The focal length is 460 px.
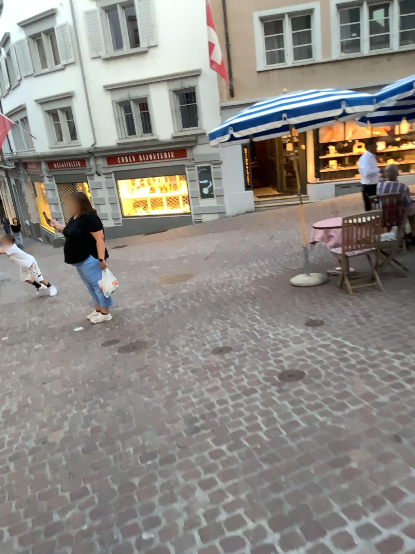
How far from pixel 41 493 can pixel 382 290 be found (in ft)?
12.7

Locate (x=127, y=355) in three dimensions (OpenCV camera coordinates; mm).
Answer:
(-770, 818, 4480)

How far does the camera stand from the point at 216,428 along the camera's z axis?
2828 mm

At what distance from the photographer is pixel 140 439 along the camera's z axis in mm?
2867

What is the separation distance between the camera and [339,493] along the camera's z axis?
6.81 feet

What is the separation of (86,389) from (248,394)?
1.42m

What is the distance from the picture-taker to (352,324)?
418 cm

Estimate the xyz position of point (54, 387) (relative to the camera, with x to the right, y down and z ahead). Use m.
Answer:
(-1.32, 1.01, 3.99)

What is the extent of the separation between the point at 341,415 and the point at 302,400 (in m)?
0.32

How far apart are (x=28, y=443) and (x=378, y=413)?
2.26 meters

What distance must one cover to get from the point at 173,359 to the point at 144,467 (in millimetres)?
1612

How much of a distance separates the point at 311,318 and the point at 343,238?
3.30 feet

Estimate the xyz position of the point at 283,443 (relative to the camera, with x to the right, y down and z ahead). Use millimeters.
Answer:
(424, 955, 2543)

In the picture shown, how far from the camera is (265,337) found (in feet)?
14.0

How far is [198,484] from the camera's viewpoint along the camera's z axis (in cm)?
232

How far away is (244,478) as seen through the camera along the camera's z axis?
231 centimetres

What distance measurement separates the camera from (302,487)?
2162mm

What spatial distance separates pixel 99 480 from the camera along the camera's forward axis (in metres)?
2.52
